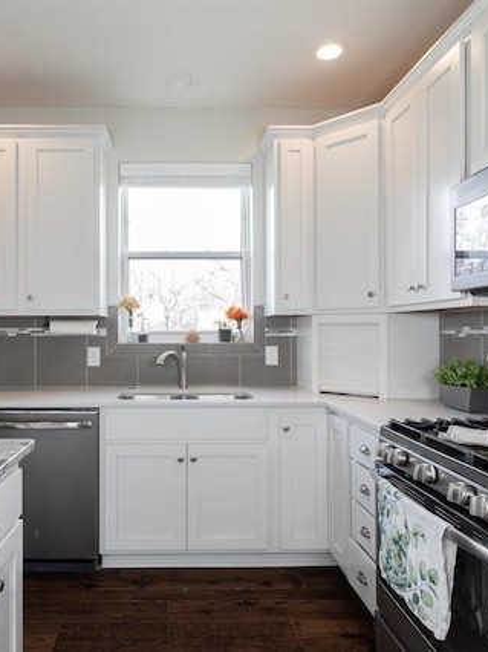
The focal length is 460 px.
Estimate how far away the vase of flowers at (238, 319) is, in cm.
299.2
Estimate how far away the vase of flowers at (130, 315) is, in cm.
301.4
